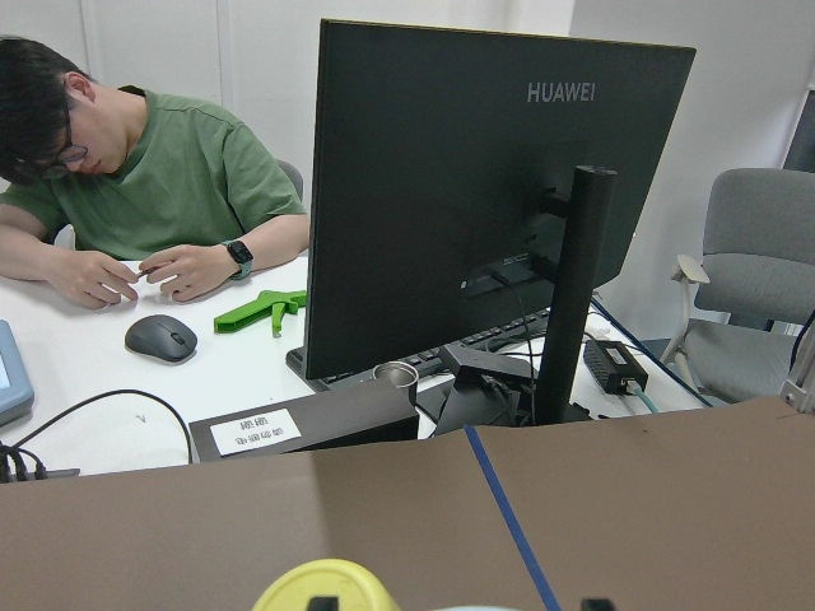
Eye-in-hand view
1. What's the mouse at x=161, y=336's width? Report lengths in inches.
Roughly 2.6 in.
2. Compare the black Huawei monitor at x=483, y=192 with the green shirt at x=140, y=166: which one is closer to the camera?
It looks like the black Huawei monitor is nearer.
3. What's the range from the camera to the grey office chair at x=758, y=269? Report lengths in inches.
It's roughly 66.9 in from the lens.
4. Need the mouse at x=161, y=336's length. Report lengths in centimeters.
close to 9.4 cm
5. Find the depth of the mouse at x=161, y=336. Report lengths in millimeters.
Close to 813 mm.
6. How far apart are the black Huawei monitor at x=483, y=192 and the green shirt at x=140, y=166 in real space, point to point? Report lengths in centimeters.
Estimated: 84.1 cm.
